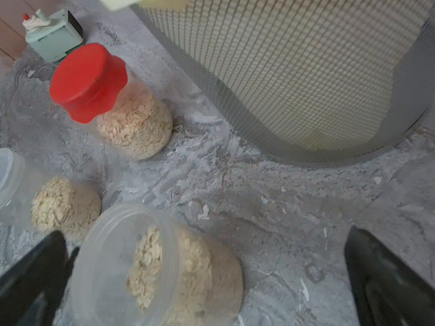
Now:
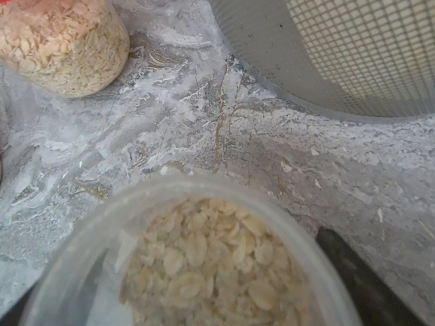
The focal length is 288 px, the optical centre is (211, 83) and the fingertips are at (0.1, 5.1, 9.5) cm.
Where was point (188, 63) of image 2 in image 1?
[208, 134]
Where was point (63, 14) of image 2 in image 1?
[133, 112]
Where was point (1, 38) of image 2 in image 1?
[103, 127]
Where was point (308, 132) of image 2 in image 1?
[280, 176]
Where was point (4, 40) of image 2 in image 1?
[105, 128]
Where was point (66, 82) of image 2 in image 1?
[135, 149]
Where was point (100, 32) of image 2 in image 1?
[151, 120]
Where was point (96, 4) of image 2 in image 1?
[149, 104]
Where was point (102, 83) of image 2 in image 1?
[155, 149]
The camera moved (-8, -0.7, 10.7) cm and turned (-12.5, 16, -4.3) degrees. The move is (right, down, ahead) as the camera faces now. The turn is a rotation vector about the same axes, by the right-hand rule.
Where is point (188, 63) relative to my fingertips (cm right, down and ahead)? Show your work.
In image 1: (208, 134)
Lens distortion: small
Without the rotation = (208, 134) rotated by (12.5, -16, 4.3) degrees = (124, 68)
Shift in x = 124 − 188 = -64 px
Pixels from centre = 124 − 211 = -87 px
Depth = (focal length × move right − pixels from centre × move ahead) / shift = (288 × (-8) − (-87) × 10.7) / (-64) = (-2304 − (-930.9)) / (-64) = -1373.1 / (-64) = 21.5 cm
Right of the camera = (x − centre x) × depth / focal length = (188 − 211) × 21.5 / 288 = -1.7 cm
Down from the camera = (y − centre y) × depth / focal length = (63 − 83) × 21.5 / 288 = -1.5 cm
Offset = (right, down, depth) − fingertips = (-1.7, -1.5, 21.5) − (0.1, 5.1, 9.5) = (-1.8, -6.6, 12.0) cm
Between the fingers? no
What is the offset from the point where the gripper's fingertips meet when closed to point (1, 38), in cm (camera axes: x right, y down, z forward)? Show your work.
In image 1: (103, 127)
Lens distortion: small, but non-square pixels can throw off triangulation
Depth by eye ≈ 13.6 cm
Right of the camera = (x − centre x) × depth / focal length = (1 − 211) × 13.6 / 288 = -9.9 cm
Down from the camera = (y − centre y) × depth / focal length = (38 − 83) × 13.6 / 288 = -2.1 cm
Offset = (right, down, depth) − fingertips = (-9.9, -2.1, 13.6) − (0.1, 5.1, 9.5) = (-10.0, -7.2, 4.1) cm
Between the fingers? no
